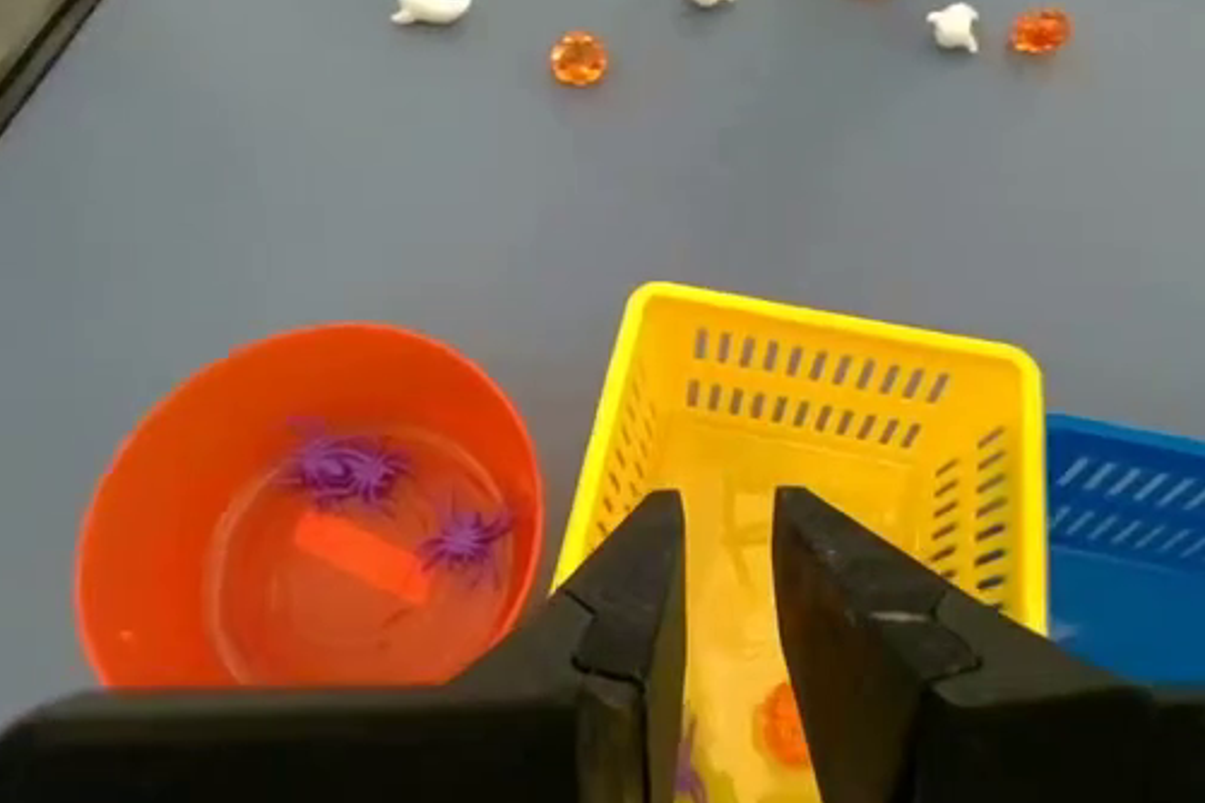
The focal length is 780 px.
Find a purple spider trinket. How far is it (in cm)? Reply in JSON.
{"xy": [345, 467], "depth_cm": 24.5}
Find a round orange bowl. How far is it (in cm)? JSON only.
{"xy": [253, 585], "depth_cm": 23.3}
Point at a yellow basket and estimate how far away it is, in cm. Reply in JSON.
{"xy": [766, 395], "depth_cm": 24.5}
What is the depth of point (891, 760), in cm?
6.7
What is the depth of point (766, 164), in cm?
31.6
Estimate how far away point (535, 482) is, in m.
0.206
